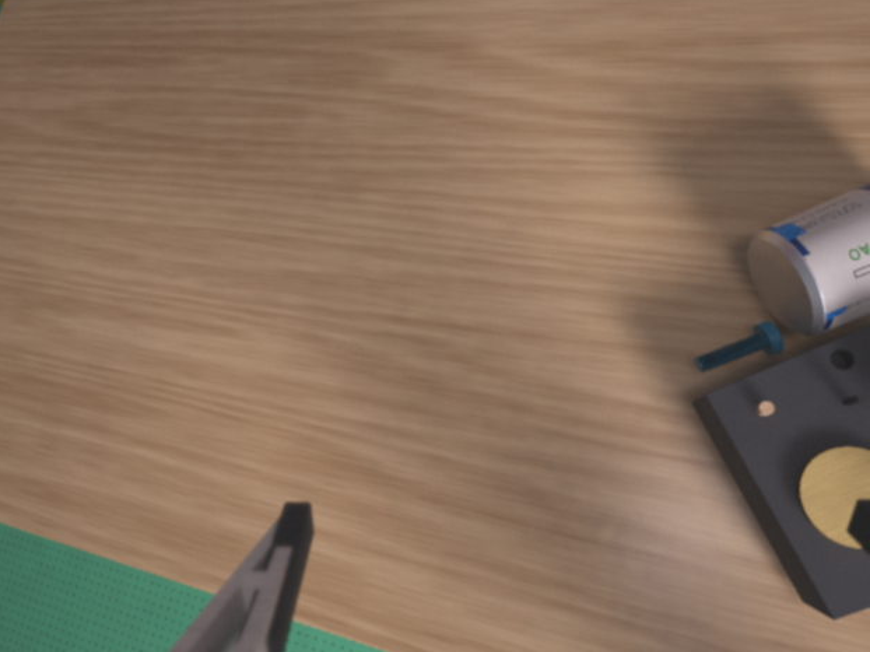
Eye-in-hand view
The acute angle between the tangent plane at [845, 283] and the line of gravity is 59°.
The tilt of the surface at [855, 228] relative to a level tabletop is 12°.
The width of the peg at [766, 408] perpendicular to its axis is 8 millimeters.
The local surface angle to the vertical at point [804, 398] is 90°.
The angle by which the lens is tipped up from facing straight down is 20°.
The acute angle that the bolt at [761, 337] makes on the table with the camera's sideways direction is 20°.
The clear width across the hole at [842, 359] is 13 millimeters.
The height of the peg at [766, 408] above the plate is 8 millimeters.
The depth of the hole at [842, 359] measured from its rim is 13 millimeters.
